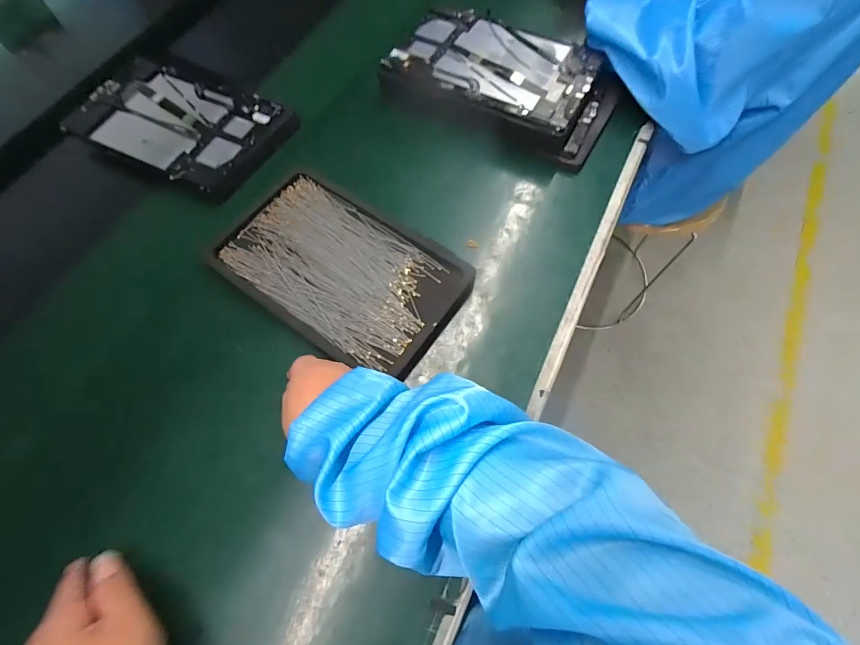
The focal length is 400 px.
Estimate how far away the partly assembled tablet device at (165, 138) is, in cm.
49.1
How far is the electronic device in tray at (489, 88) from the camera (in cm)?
49.2
